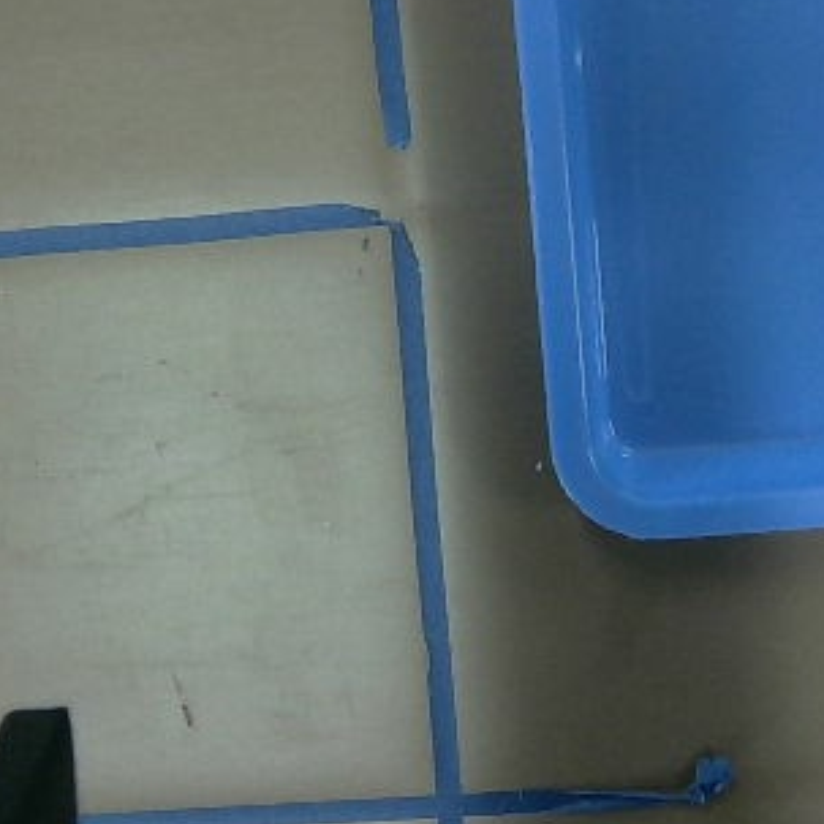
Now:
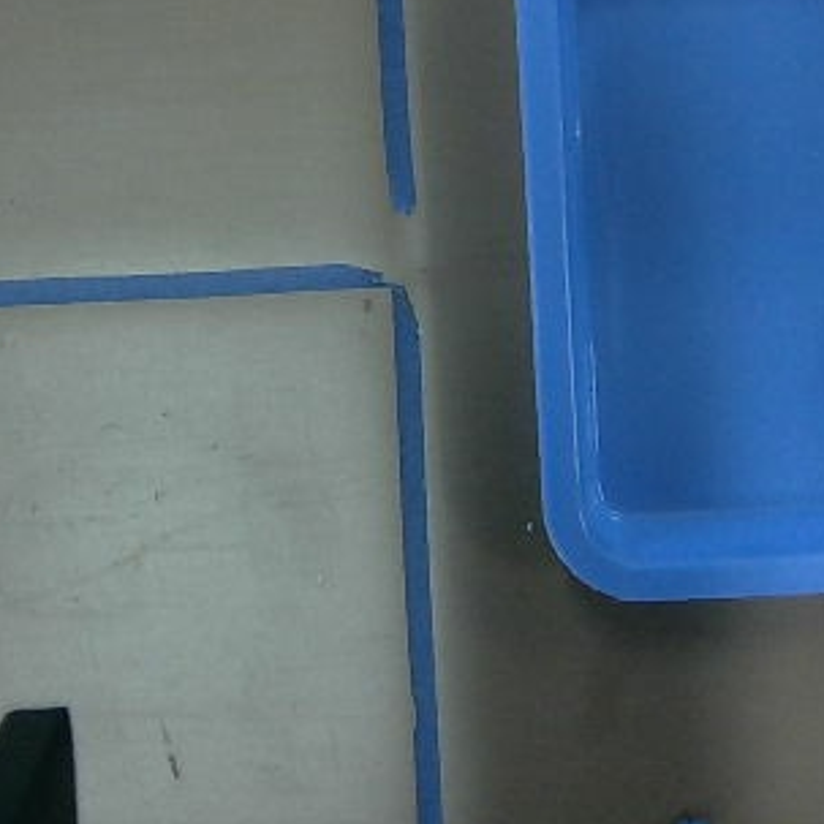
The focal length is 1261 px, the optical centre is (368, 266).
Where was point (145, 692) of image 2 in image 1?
[156, 642]
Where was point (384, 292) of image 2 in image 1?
[382, 230]
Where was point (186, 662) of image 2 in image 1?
[195, 611]
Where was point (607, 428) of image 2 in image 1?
[617, 362]
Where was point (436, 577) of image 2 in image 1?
[446, 520]
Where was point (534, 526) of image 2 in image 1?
[544, 465]
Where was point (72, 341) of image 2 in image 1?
[64, 291]
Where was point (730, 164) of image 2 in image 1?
[739, 83]
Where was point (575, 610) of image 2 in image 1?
[589, 549]
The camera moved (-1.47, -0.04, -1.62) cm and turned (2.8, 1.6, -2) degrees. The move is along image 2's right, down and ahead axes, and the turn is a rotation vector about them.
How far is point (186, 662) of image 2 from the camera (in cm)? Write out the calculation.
Match in image 1: (195, 611)
Lens distortion: small
Without the rotation = (195, 611) rotated by (-2.8, -1.6, 2) degrees = (143, 673)
Parallax in x = 143 - 186 = -43 px
Pixels from centre = 143 - 368 = -225 px
Depth = (focal length × move right - pixels from centre × move ahead) / parallax = (1261 × (-1.47) - (-225) × (-1.62)) / (-43) = (-1853.67 - 364.5) / (-43) = -2218.17 / (-43) = 51.6 cm
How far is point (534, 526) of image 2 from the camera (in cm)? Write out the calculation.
Match in image 1: (544, 465)
Lens distortion: small
Without the rotation = (544, 465) rotated by (-2.8, -1.6, 2) degrees = (502, 533)
Parallax in x = 502 - 534 = -32 px
Pixels from centre = 502 - 368 = 134 px
Depth = (focal length × move right - pixels from centre × move ahead) / parallax = (1261 × (-1.47) - 134 × (-1.62)) / (-32) = (-1853.67 - (-217.08)) / (-32) = -1636.59 / (-32) = 51.1 cm
